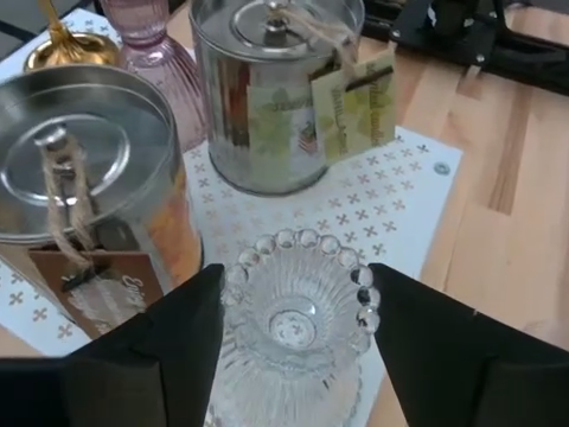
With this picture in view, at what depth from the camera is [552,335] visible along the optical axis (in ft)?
1.09

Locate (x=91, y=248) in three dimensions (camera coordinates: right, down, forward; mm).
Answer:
(-56, 10, 108)

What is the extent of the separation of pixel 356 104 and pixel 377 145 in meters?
0.03

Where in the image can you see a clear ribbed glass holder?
(296,313)

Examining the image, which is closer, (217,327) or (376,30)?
(217,327)

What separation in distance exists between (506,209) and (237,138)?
0.33m

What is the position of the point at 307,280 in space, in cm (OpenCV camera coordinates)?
(0.6, 1.9, 10.7)

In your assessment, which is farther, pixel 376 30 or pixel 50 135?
pixel 376 30

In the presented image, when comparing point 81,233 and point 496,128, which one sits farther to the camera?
point 496,128

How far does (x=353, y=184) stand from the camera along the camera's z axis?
24.9 centimetres

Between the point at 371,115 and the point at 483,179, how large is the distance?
12.06 inches

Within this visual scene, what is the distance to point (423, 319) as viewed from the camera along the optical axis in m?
0.08

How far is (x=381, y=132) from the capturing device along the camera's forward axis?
0.584 feet

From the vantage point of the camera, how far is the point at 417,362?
0.262 ft

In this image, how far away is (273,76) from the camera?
0.517 ft

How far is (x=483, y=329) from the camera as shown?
0.228 ft

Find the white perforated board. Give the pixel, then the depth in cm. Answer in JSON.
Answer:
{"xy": [403, 196], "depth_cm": 24.7}

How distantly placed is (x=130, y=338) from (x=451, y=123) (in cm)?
47.5

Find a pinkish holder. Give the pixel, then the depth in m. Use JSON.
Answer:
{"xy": [148, 49], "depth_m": 0.205}

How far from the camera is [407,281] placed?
9.3cm
